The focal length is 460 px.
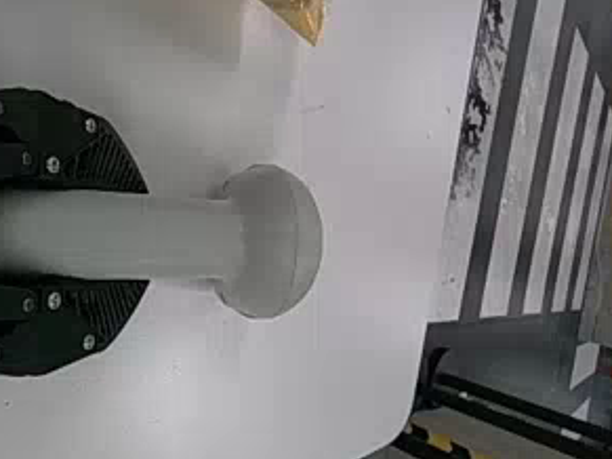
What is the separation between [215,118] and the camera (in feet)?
0.78

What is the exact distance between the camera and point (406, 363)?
0.44m

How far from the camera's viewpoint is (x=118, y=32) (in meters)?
0.19

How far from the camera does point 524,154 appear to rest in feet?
9.91

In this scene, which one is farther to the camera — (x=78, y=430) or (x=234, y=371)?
(x=234, y=371)

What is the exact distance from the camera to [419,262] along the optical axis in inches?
17.04

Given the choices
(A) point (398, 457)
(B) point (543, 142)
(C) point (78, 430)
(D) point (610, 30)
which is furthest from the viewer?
(D) point (610, 30)

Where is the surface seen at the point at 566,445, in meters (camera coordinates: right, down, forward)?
(0.957, 0.795, 1.705)

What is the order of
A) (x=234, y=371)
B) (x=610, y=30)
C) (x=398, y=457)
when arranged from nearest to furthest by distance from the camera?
(x=234, y=371), (x=398, y=457), (x=610, y=30)

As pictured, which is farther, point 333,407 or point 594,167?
point 594,167

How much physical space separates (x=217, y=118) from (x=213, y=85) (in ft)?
0.06

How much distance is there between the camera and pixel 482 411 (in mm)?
1899

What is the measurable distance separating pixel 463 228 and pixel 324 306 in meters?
2.26

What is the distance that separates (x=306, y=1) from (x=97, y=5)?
0.09 m

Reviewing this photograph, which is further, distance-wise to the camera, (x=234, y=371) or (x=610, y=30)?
(x=610, y=30)

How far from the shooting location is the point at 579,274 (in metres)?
5.04

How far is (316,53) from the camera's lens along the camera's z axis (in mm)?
288

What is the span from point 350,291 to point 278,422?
0.352 feet

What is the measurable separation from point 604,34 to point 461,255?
10.811 ft

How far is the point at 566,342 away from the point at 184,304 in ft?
18.80

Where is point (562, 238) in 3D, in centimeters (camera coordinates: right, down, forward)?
(229.7, 8.6, 417.1)

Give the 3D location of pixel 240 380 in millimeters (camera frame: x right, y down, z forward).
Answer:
(-40, 92, 278)

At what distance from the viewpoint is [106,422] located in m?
0.21
